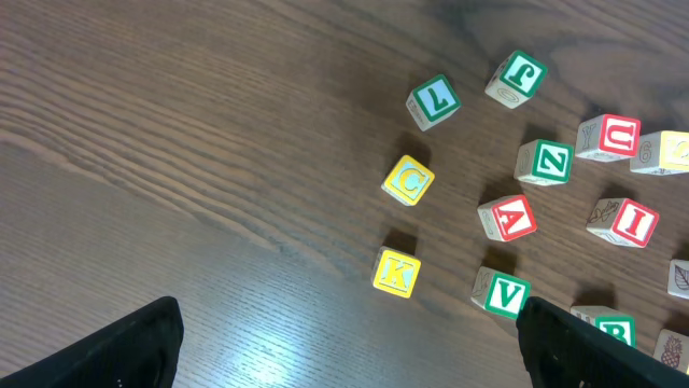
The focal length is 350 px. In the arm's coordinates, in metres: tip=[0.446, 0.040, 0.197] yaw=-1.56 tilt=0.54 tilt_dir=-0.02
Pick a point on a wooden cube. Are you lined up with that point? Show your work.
Wooden cube: pixel (622, 221)
Going straight down, the gripper lands at: (340, 254)
Offset right in the image ≈ 0.219 m
Offset up in the image ≈ 0.030 m
Image right, in the arm's axes = (cos(yaw), sin(yaw)) = (cos(-1.56), sin(-1.56)) = (0.011, -1.000)
Image up, in the arm's axes = (-sin(yaw), cos(yaw)) = (1.000, 0.011)
Move = offset right * image right + offset up * image up = 0.219 * (0.011, -1.000) + 0.030 * (1.000, 0.011) = (0.032, -0.219) m
New position = tip + move = (0.446, 0.040) + (0.032, -0.219) = (0.478, -0.179) m
Length of the move = sqrt(0.032^2 + (-0.219)^2) = 0.221 m
Lined up (within 0.02 m)? 0.221 >= 0.02, so no
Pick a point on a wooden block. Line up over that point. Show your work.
Wooden block: pixel (434, 102)
Going straight down, the gripper lands at: (340, 254)
Offset right in the image ≈ 0.072 m
Offset up in the image ≈ 0.120 m
Image right, in the arm's axes = (cos(yaw), sin(yaw)) = (cos(-1.56), sin(-1.56)) = (0.011, -1.000)
Image up, in the arm's axes = (-sin(yaw), cos(yaw)) = (1.000, 0.011)
Move = offset right * image right + offset up * image up = 0.072 * (0.011, -1.000) + 0.120 * (1.000, 0.011) = (0.121, -0.071) m
New position = tip + move = (0.446, 0.040) + (0.121, -0.071) = (0.567, -0.031) m
Length of the move = sqrt(0.121^2 + (-0.071)^2) = 0.140 m
Lined up to begin with (within 0.02 m)? 0.140 >= 0.02, so no
